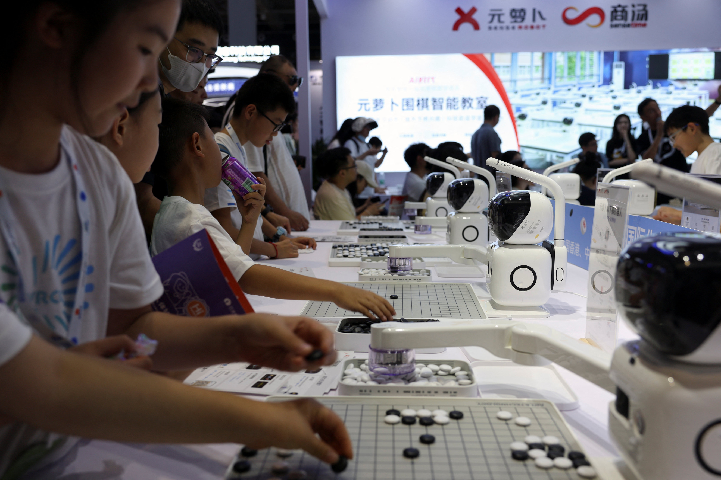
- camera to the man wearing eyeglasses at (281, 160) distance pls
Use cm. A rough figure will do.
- I'd estimate 350 centimeters.
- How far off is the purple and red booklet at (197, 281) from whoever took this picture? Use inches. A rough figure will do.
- I'd say 52 inches.
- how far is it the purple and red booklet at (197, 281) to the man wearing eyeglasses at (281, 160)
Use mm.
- Somewhere around 2218 millimeters.
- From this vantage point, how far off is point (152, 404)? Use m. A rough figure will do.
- The camera is 0.95 meters from point (152, 404).
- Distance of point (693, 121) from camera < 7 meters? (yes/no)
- yes
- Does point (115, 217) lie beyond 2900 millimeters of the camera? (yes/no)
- no
